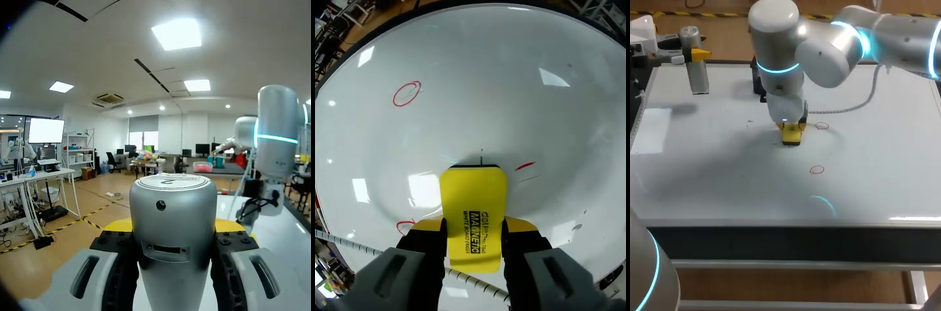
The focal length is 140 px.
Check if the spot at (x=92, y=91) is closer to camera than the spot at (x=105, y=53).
No.
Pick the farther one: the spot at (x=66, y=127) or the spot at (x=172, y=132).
The spot at (x=172, y=132).
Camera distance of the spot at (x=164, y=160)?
2.74 metres.
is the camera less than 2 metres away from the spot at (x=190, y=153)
No.
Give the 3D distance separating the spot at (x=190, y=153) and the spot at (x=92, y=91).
3.65 metres.
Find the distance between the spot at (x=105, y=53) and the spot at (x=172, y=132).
3.82 metres.
